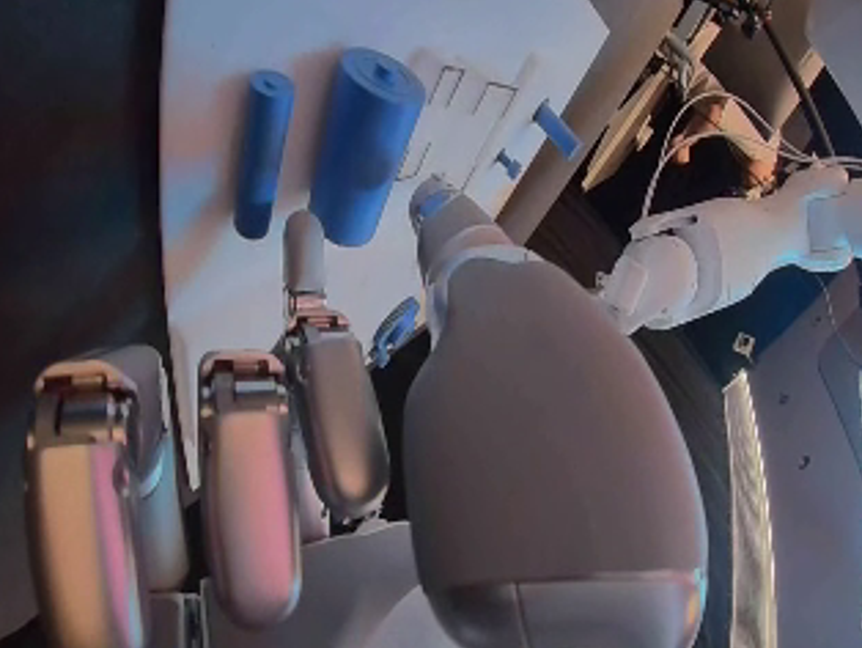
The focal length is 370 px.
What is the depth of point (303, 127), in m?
0.133
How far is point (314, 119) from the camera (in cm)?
13.5
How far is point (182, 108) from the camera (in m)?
0.092
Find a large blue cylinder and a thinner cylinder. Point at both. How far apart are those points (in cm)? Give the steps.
Large blue cylinder: at (363, 144), depth ≈ 12.1 cm
Thinner cylinder: at (264, 152), depth ≈ 11.0 cm
Gap across the image ≈ 3.1 cm
Depth gap = 12.1 - 11.0 = 1.1 cm
Straight-line distance = √(gap across the image² + depth gap²) = √(3.1² + 1.1²) = 3.3 cm
